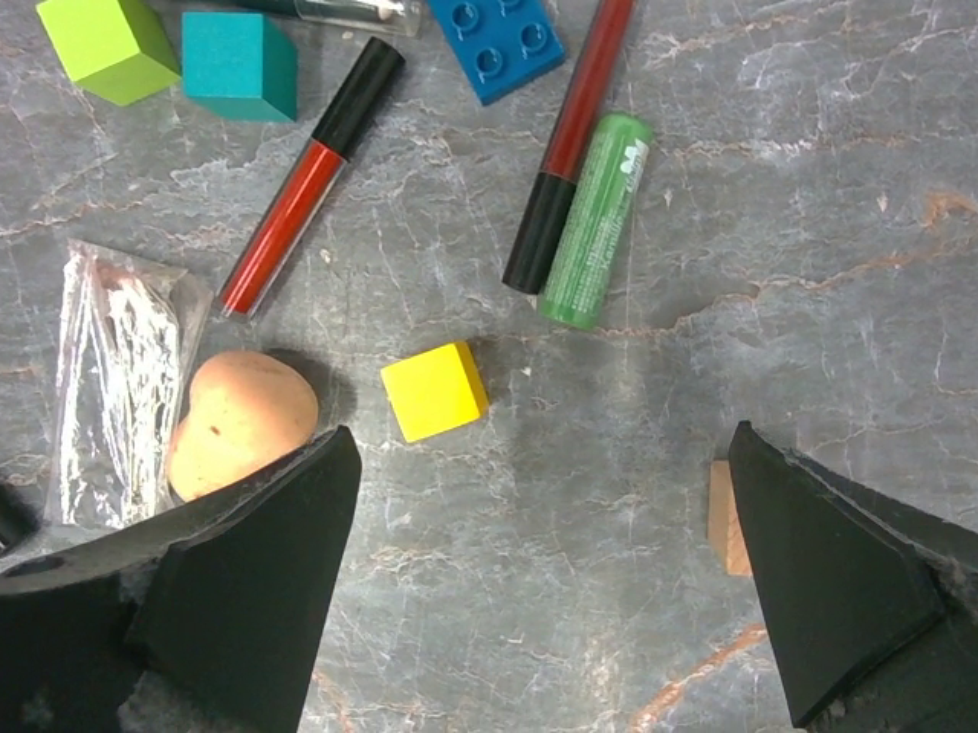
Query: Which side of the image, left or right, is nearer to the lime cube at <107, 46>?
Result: left
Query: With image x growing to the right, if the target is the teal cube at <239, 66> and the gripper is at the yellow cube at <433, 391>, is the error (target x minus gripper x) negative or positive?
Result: negative
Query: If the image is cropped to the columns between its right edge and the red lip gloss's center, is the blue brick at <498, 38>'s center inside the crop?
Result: yes
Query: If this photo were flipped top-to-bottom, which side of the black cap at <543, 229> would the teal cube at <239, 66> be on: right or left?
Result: left
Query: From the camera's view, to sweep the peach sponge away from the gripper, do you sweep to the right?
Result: no
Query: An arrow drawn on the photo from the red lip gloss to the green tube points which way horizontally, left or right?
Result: right
